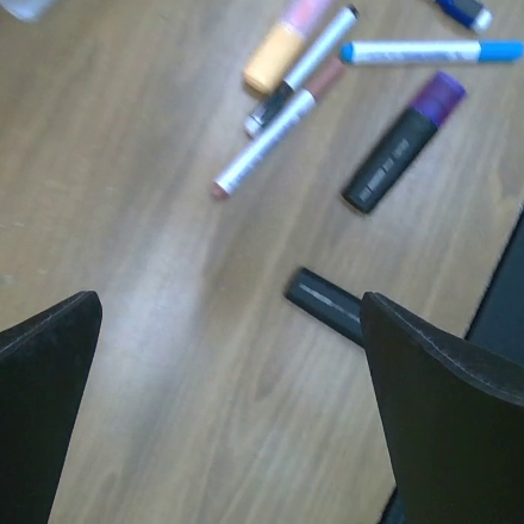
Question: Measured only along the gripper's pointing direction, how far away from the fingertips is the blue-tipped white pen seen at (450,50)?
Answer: 0.222m

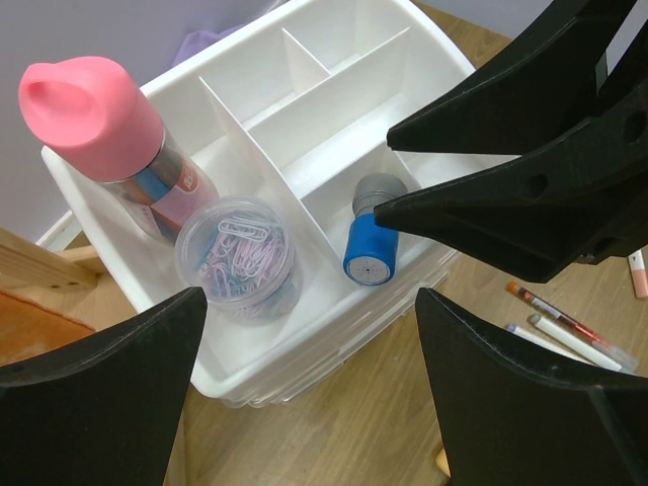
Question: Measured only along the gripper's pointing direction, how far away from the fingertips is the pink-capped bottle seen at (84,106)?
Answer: 0.051m

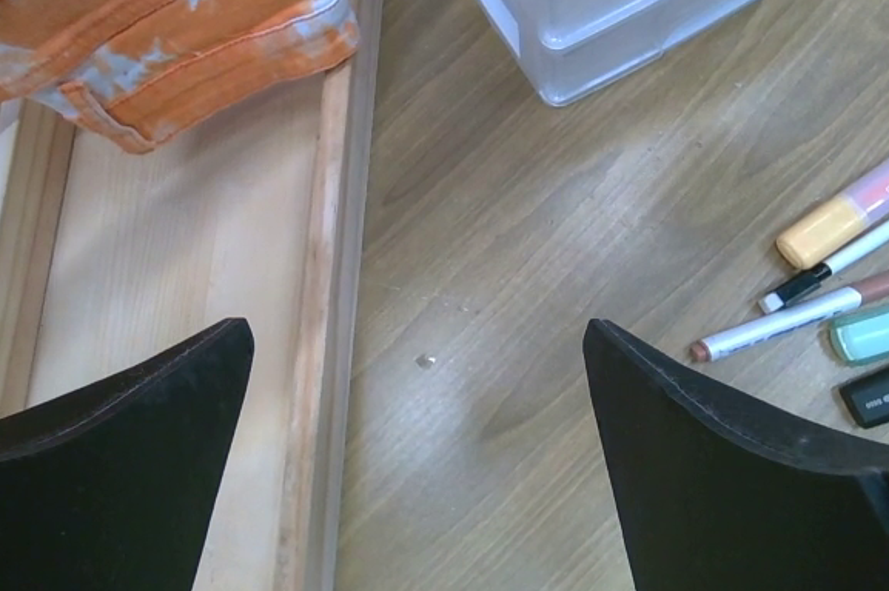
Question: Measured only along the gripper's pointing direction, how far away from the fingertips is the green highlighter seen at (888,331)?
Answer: 0.092m

